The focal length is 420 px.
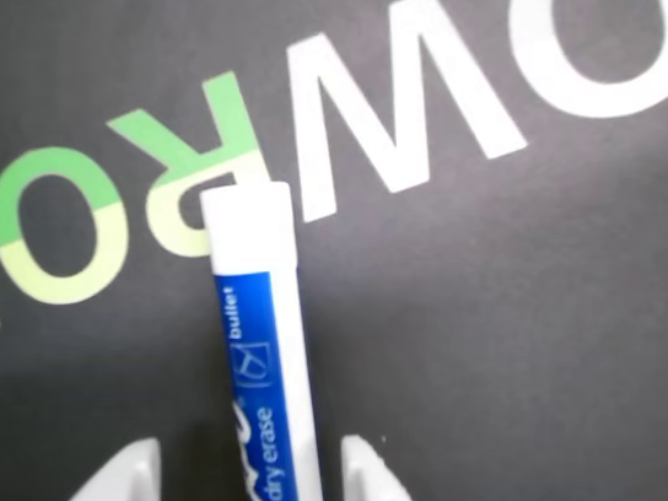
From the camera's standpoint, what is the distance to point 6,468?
0.373 ft

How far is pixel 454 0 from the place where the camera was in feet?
0.30

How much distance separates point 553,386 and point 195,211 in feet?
0.30

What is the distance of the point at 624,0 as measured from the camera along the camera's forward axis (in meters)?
0.09

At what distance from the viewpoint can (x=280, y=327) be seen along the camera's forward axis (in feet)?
0.28

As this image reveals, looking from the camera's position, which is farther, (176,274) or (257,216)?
(176,274)

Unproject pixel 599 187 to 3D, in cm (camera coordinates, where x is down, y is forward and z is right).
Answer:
(-1.3, 9.3, 5.6)

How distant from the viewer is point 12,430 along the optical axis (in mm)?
112

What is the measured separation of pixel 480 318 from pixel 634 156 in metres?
0.05

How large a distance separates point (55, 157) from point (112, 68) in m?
0.03

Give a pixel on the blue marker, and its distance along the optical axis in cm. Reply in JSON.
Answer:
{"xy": [259, 375], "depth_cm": 8.5}

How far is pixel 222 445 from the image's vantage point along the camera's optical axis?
0.11m

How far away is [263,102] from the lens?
0.319ft

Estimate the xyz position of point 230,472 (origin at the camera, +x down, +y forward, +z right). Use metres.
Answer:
(0.057, 0.108, -0.027)

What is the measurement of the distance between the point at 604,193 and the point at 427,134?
0.128ft

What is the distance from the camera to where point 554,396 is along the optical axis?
98mm
